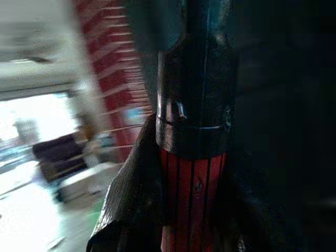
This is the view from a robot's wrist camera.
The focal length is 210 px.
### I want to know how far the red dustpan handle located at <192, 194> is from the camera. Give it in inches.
2.5in

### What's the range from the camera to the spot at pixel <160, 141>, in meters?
0.065m

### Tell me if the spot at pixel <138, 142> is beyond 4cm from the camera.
yes

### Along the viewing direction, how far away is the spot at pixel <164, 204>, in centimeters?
6.5cm

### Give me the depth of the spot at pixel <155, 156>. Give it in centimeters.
6.5cm

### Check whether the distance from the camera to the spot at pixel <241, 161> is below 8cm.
yes

